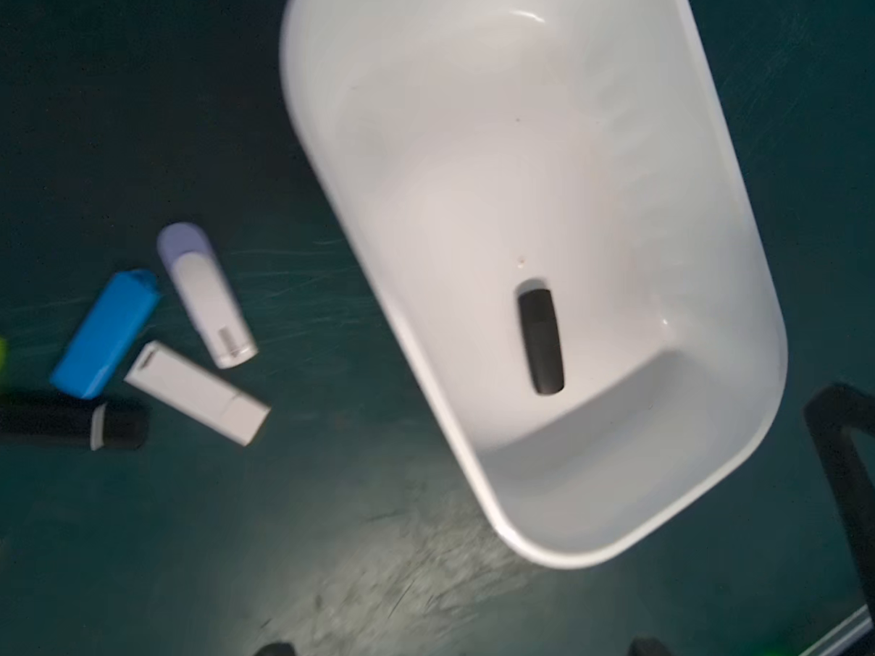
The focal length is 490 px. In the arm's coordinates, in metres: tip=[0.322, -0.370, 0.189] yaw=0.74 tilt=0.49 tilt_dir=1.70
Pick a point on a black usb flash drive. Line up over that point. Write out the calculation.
Black usb flash drive: pixel (541, 339)
Going straight down, the gripper lands at: (377, 432)
Error right in the picture: about 0.086 m
Error up in the picture: about 0.044 m
Picture right, in the arm's axes = (cos(yaw), sin(yaw)) = (cos(0.74), sin(0.74)) = (0.738, 0.674)
Picture up, in the arm's axes = (-sin(yaw), cos(yaw)) = (-0.674, 0.738)
Move = error right * picture right + error up * picture up = 0.086 * (0.738, 0.674) + 0.044 * (-0.674, 0.738) = (0.034, 0.090) m
Target = tip + move = (0.322, -0.370) + (0.034, 0.090) = (0.356, -0.280) m
Length of the move = sqrt(0.034^2 + 0.090^2) = 0.096 m
Lined up to begin with (within 0.02 m)? 0.096 >= 0.02, so no
